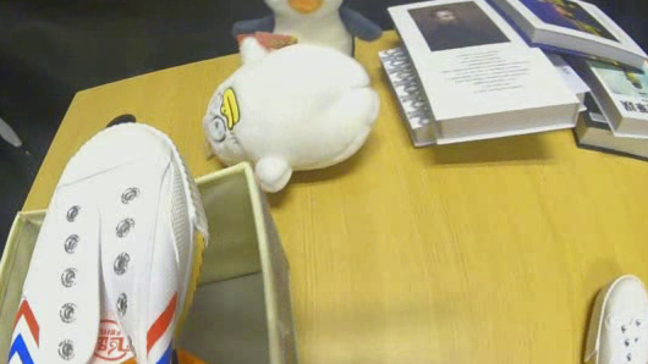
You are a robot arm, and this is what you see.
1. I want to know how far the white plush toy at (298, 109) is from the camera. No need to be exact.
About 40 centimetres from the camera.
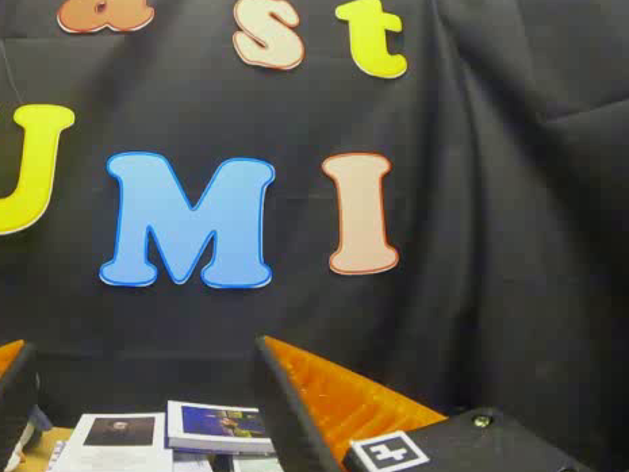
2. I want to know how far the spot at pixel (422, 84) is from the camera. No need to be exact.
About 109 centimetres from the camera.
